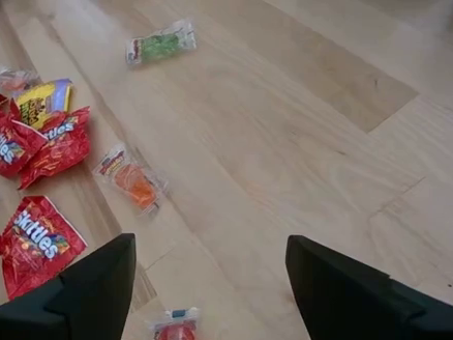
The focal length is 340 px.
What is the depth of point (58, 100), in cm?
35.4
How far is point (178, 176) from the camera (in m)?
0.27
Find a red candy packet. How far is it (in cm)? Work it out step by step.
Location: (40, 243)
Edges: (3, 269), (62, 216)
Size in pixels = sqrt((62 - 3)^2 + (269 - 216)^2) = 79 px
Physical size ≈ 6.2 cm
Depth = focal length * physical size / size in pixels = 340 * 6.2 / 79 = 26.7 cm
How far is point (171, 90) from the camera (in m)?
0.32
